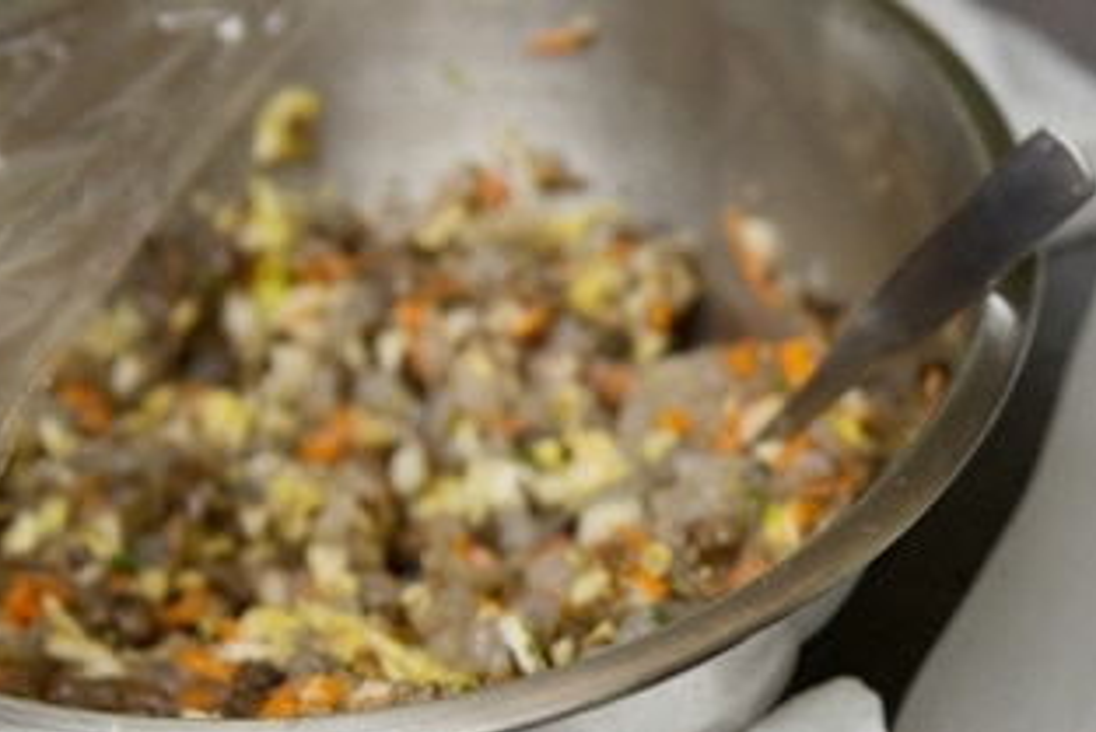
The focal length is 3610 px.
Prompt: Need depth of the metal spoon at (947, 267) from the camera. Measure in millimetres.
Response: 751 mm

